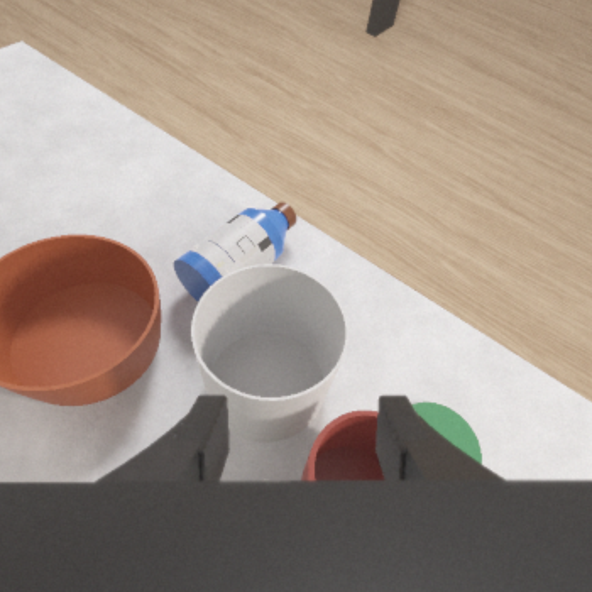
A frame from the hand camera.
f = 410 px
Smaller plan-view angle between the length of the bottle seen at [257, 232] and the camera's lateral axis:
50 deg
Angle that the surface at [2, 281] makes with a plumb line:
8 deg
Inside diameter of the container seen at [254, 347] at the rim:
109 millimetres
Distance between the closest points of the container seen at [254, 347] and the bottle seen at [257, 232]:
27 millimetres
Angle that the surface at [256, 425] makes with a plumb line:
1 deg
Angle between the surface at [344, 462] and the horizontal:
0 deg
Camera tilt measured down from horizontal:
56 deg
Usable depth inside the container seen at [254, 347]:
108 millimetres
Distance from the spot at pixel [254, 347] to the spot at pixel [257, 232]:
114 millimetres
